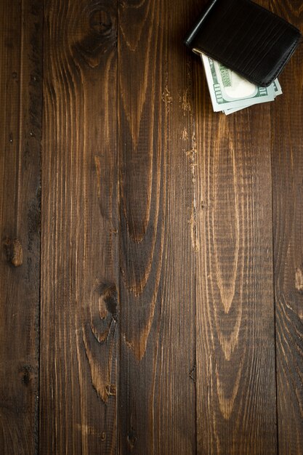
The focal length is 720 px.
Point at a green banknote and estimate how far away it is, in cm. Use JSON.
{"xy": [234, 88], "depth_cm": 89.2}
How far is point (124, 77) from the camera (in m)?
0.92
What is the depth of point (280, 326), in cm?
90.1
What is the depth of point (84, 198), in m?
0.91
